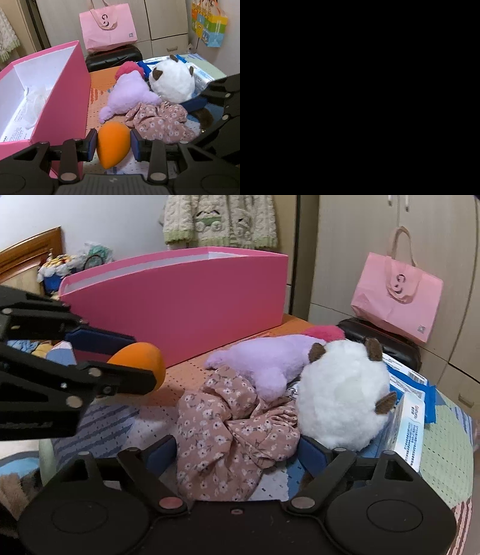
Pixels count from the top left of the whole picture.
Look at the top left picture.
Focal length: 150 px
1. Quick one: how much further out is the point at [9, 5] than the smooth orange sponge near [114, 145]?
Roughly 0.618 m.
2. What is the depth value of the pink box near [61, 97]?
Roughly 0.172 m.
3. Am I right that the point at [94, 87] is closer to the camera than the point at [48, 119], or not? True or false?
False.
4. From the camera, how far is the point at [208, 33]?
Roughly 0.695 m.
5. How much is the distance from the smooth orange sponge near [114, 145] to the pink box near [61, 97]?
Roughly 0.084 m.
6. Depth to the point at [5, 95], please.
Roughly 0.293 m.
